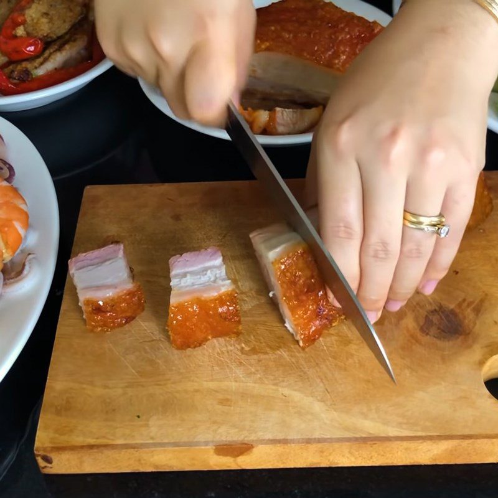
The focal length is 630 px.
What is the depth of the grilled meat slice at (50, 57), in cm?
54.7
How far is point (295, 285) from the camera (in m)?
0.37
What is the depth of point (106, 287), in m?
0.38
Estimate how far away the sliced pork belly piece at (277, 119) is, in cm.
48.5
